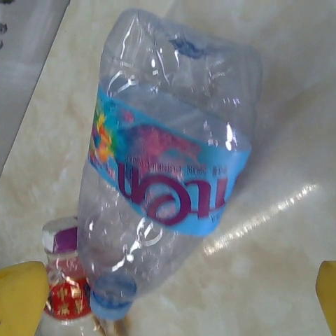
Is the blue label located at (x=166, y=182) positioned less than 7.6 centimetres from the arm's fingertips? Yes
